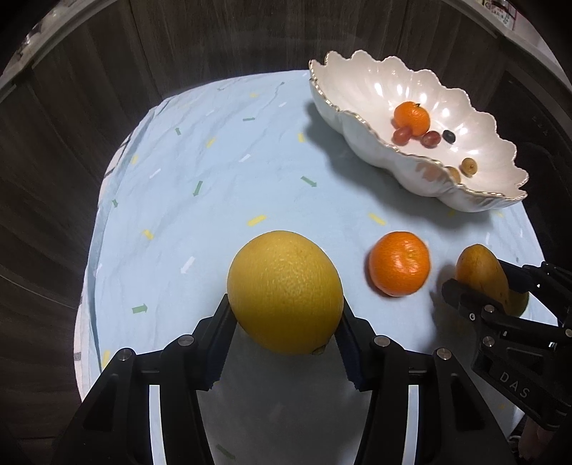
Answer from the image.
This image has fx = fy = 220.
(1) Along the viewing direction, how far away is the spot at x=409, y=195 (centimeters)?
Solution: I'd say 18.0 cm.
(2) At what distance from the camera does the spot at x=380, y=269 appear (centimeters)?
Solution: Somewhere near 12.8 cm.
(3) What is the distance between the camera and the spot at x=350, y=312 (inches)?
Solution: 3.7 in, roughly.
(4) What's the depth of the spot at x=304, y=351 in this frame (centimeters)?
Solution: Looks like 8.6 cm.
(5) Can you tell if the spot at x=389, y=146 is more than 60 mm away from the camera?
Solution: Yes.
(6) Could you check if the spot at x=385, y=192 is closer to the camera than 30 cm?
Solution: Yes.
